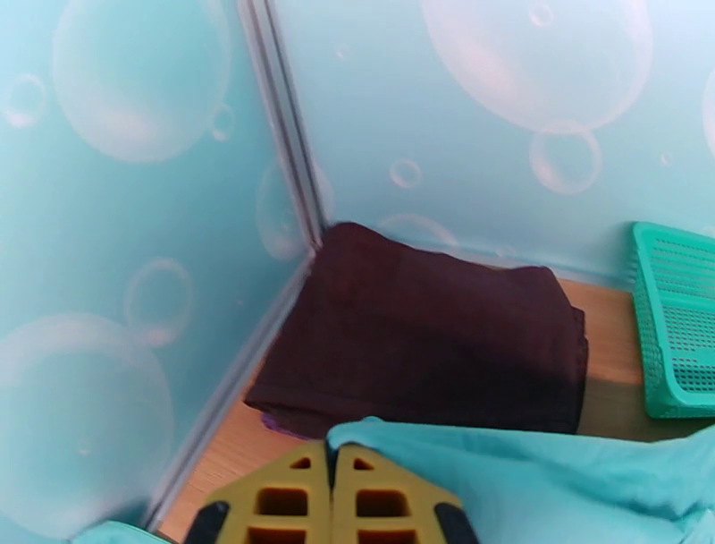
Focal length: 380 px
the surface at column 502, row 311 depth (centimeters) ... 35.0
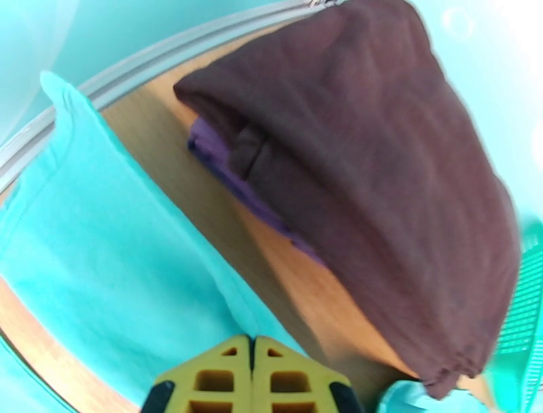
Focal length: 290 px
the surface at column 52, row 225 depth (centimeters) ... 12.7
